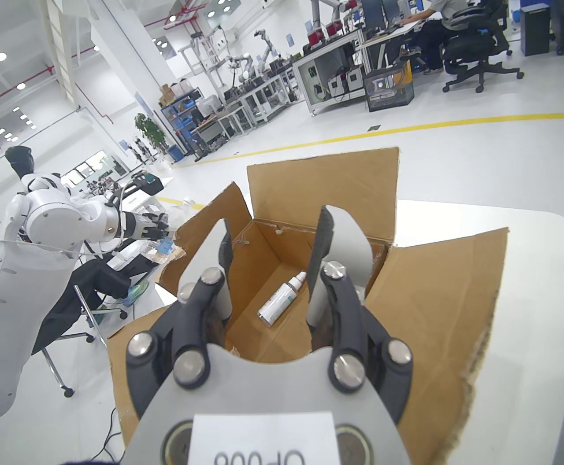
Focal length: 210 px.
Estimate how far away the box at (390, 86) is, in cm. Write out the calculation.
True span ≈ 50.5 cm
Endpoints: (365, 91), (412, 82)
Span in pixels = √((412 − 365)² + (91 − 82)²) = 48 px
Distance from the camera = focal length × true span ÷ span in pixels = 210 × 50.5 ÷ 48 = 220.9 cm
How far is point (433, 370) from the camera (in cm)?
13.4
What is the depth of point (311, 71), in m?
3.149
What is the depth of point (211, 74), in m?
4.976
